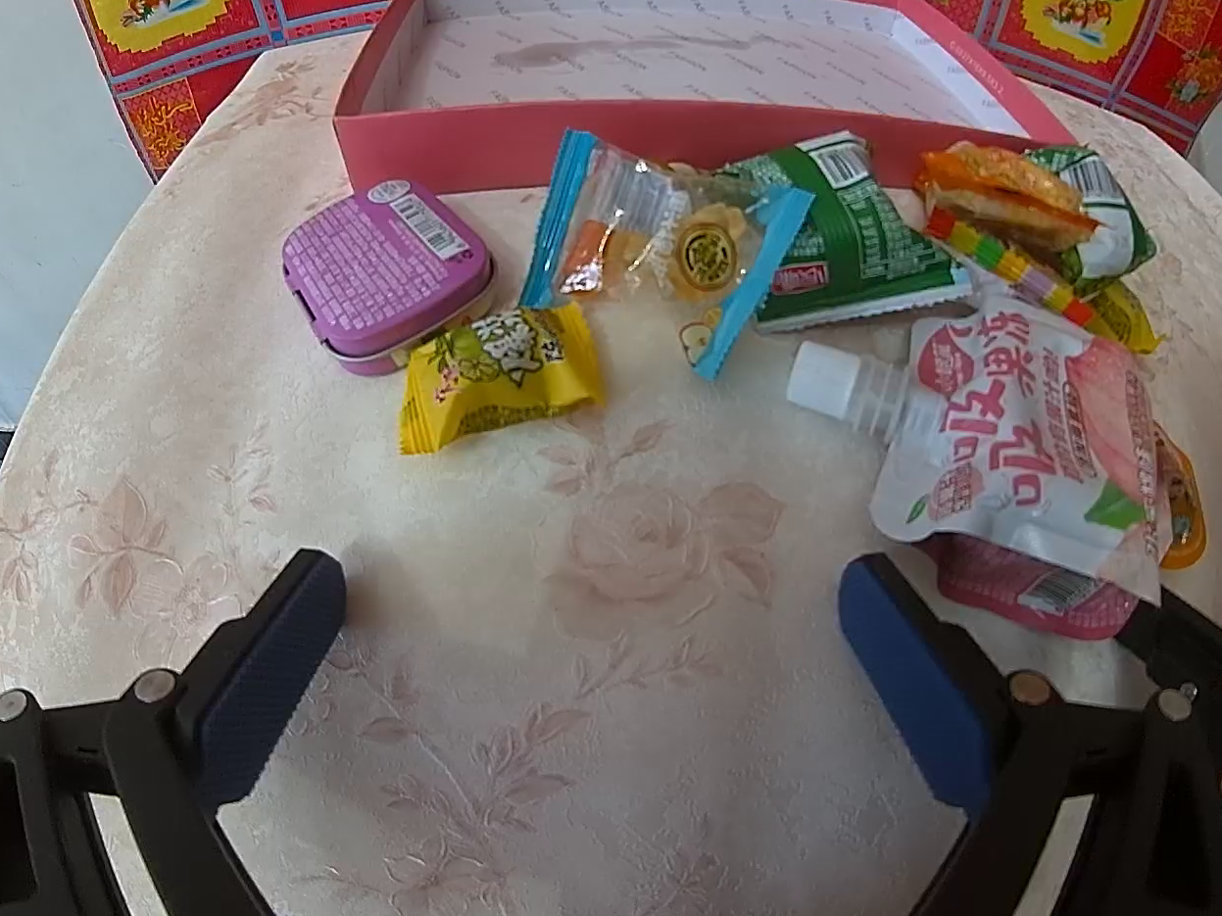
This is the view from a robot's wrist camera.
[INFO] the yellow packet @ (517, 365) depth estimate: 5 inches
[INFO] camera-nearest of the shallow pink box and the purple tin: the purple tin
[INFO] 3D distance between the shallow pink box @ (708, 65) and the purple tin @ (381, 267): 7 inches
